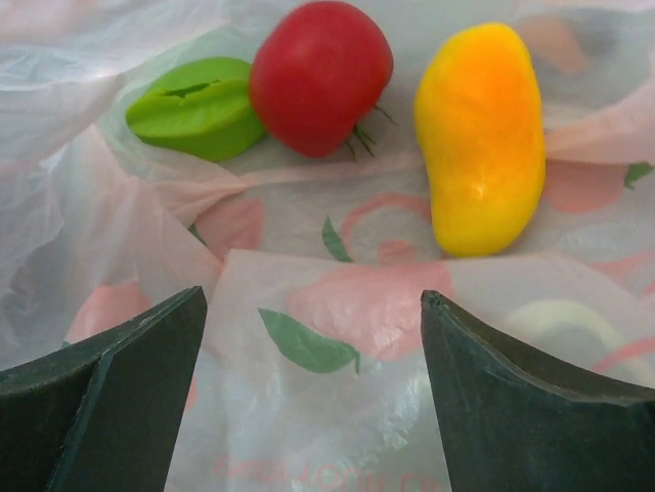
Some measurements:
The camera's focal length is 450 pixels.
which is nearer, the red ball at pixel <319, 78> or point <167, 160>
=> the red ball at pixel <319, 78>
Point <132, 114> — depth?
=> approximately 286 mm
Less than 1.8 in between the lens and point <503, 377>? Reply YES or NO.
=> NO
